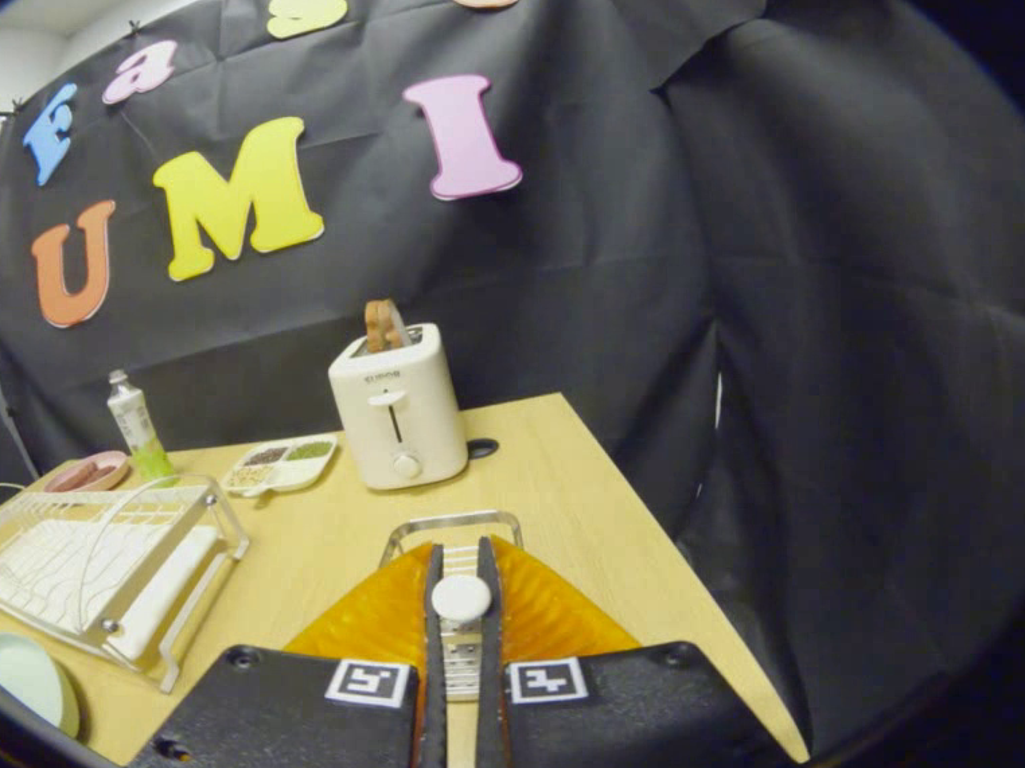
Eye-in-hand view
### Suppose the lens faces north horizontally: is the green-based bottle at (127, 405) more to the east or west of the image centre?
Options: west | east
west

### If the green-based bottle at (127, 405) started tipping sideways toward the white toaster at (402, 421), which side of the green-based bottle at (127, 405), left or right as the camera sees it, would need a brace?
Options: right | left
right

